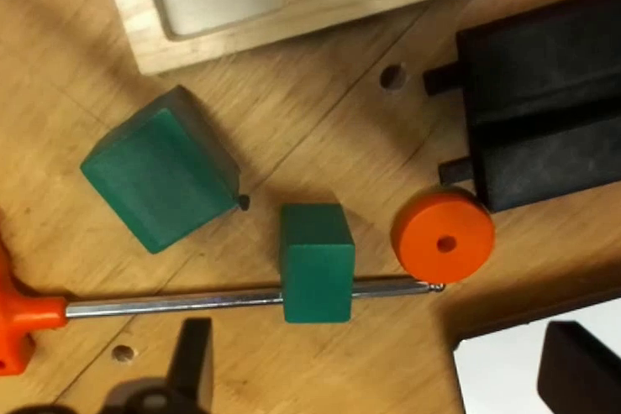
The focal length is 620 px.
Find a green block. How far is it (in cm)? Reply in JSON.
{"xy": [158, 166], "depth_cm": 19.7}
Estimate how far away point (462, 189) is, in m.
0.23
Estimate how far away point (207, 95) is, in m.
0.21
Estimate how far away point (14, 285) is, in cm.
25.3
